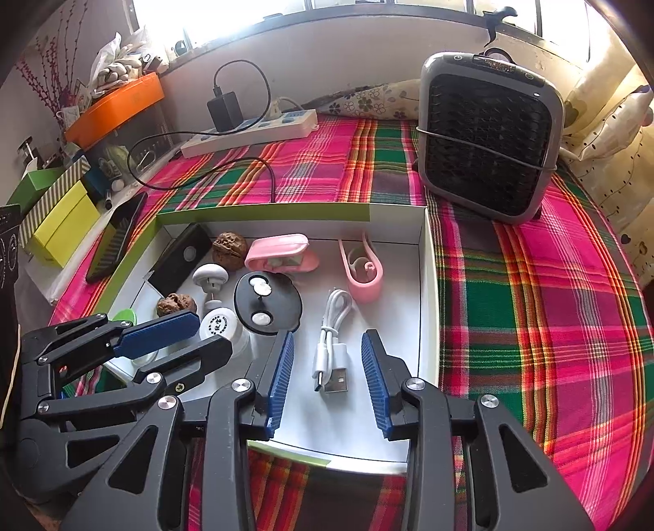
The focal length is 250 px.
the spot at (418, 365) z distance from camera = 122 mm.
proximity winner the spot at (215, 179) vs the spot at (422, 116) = The spot at (422, 116).
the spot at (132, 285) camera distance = 180 mm.
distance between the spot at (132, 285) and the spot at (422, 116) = 287 mm.
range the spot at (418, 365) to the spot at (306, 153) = 270 mm.
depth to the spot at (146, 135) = 400 mm.
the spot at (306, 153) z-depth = 288 mm.
